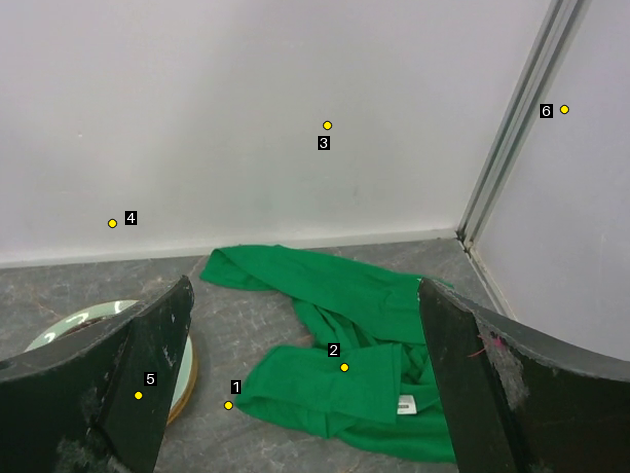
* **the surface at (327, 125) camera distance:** 54.8 centimetres.
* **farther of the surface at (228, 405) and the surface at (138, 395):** The surface at (228, 405).
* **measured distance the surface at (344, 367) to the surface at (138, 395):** 38.9 centimetres.
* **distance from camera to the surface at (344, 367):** 46.6 centimetres.
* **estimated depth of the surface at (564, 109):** 49.1 centimetres.
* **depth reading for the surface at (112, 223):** 59.9 centimetres.
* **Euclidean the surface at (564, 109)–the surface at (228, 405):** 53.8 centimetres.
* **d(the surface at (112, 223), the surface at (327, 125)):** 35.2 centimetres.
